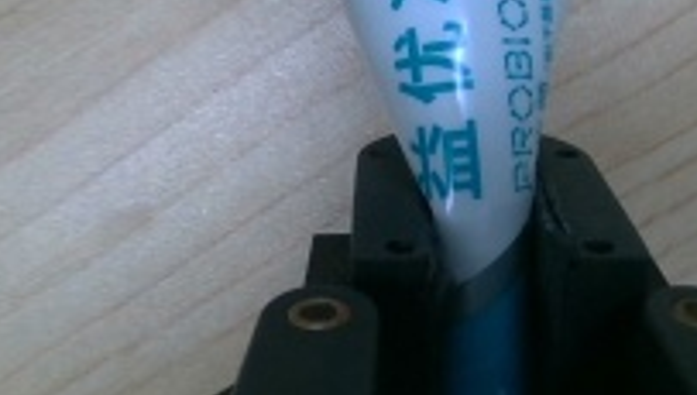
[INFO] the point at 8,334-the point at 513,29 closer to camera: The point at 513,29
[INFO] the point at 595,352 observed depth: 79 millimeters
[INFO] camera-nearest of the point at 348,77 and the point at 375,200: The point at 375,200
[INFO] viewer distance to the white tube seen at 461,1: 79 millimeters
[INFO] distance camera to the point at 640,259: 75 millimeters
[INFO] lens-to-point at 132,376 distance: 129 millimeters
